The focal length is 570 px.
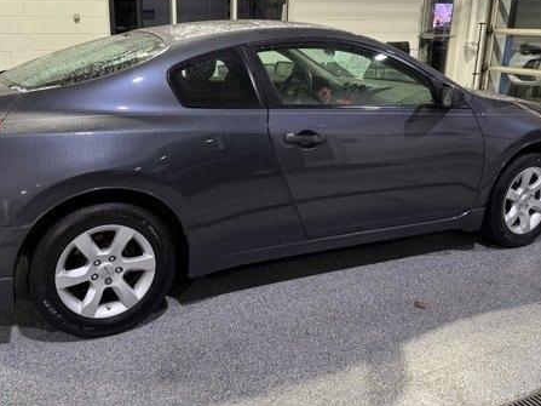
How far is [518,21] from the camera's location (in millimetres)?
9462

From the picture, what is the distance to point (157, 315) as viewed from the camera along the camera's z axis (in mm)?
2783

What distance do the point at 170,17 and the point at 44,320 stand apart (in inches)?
226

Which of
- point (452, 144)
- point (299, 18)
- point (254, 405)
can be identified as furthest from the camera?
point (299, 18)

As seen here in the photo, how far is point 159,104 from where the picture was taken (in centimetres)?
249

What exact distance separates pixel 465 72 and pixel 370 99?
24.7 feet

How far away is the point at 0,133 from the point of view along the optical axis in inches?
86.3

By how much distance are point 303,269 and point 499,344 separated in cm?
109

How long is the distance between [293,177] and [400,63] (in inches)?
35.9

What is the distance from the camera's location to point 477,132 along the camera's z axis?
327 cm

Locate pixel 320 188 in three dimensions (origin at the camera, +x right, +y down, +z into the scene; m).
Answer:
(0.25, -0.07, 2.87)

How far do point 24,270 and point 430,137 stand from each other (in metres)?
2.16

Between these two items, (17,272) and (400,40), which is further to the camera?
(400,40)

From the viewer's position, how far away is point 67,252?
7.81ft

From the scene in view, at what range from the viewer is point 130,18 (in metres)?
7.29

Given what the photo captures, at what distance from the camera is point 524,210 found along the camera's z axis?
3676mm

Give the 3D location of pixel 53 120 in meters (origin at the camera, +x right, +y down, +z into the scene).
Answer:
(-0.90, -0.34, 2.29)

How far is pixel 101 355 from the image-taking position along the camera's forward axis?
8.03 feet

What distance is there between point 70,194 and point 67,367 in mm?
728

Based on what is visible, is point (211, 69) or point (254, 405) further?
point (211, 69)

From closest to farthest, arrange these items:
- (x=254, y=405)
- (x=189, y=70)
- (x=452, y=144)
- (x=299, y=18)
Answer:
1. (x=254, y=405)
2. (x=189, y=70)
3. (x=452, y=144)
4. (x=299, y=18)

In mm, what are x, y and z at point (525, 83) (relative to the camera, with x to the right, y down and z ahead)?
(4131, -1954, 9437)

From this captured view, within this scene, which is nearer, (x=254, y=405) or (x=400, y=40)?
(x=254, y=405)
